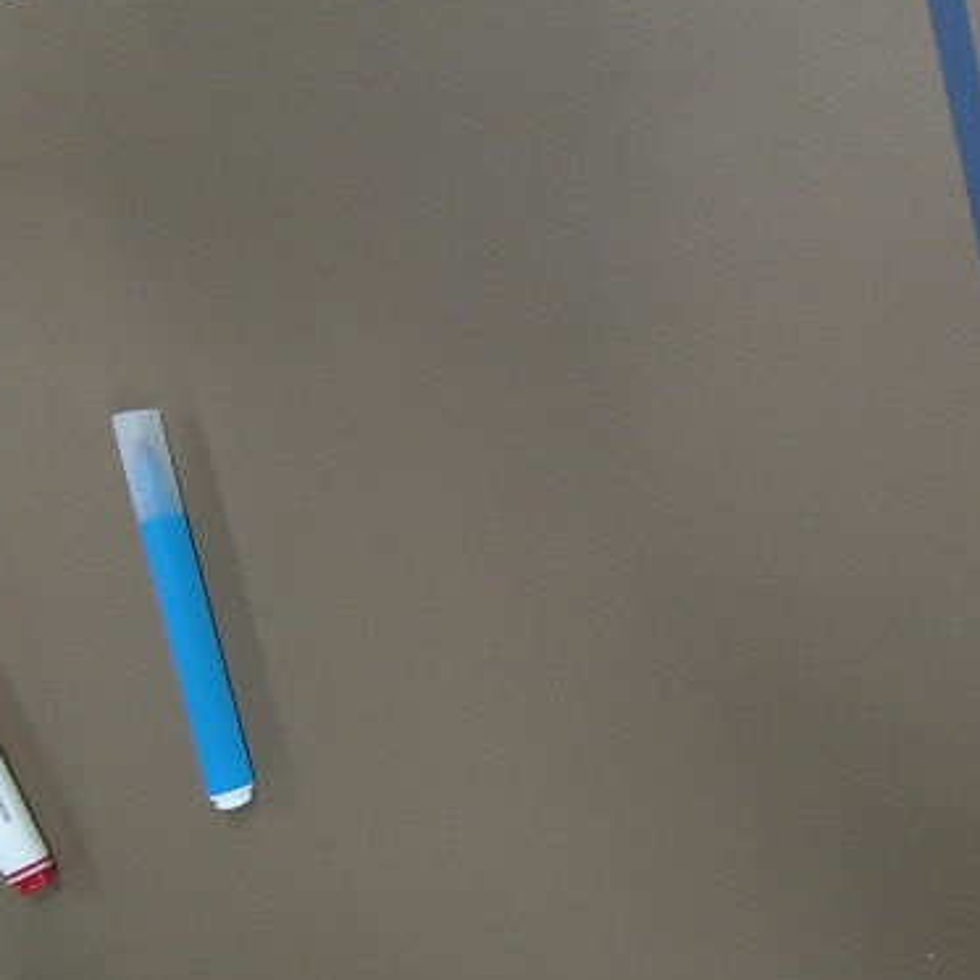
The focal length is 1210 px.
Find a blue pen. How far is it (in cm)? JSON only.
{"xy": [174, 563], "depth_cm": 39.4}
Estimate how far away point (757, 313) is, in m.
0.362
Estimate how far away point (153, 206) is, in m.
0.394
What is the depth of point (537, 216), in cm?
37.1
